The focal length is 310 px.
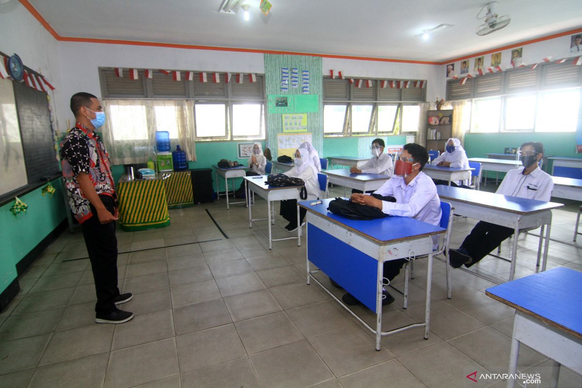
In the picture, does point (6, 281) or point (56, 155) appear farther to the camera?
point (56, 155)

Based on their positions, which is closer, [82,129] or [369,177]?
[82,129]

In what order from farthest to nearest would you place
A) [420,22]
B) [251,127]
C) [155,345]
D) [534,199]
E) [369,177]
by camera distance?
[251,127] > [420,22] > [369,177] > [534,199] > [155,345]

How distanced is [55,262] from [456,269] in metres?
4.53

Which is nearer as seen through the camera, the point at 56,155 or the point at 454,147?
the point at 56,155

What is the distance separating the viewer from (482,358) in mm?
1963

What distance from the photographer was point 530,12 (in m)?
5.18

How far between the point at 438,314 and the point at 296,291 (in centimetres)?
120

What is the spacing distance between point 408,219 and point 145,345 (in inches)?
82.0

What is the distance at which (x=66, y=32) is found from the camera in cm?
545

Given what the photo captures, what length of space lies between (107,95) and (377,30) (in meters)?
5.34

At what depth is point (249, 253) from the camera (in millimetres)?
3842

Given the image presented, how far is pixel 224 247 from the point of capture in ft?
13.4

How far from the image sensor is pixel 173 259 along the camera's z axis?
3.73 m

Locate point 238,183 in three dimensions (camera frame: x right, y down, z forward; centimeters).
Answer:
(-123, -26, 740)

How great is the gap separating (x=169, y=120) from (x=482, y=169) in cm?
698

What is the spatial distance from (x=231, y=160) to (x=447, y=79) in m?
6.61

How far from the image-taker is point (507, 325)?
91.0 inches

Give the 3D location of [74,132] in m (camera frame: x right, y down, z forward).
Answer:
(-1.48, -0.42, 2.15)

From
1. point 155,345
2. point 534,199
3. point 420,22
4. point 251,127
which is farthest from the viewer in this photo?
point 251,127

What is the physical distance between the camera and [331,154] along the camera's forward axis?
27.4ft

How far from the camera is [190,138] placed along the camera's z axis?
668 centimetres

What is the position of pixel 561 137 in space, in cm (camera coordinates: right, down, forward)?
(584, -123, 675)
